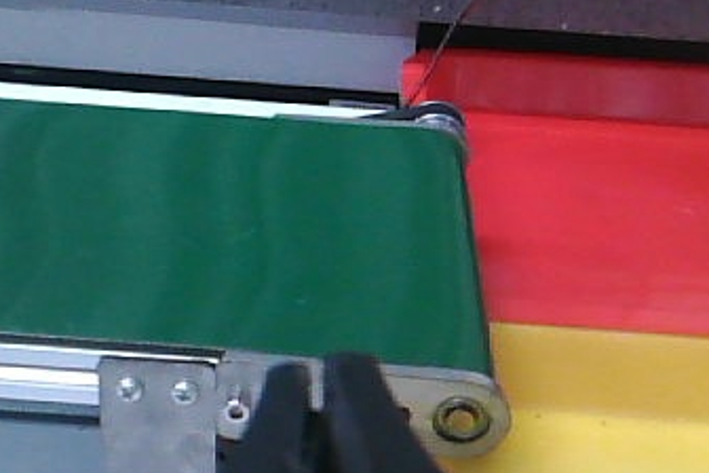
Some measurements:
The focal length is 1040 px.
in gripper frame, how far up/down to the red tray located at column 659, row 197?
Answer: down by 12.8 centimeters
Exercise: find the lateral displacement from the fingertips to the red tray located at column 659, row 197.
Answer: right by 16.6 centimeters
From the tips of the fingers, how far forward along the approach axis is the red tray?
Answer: 37.8 centimeters
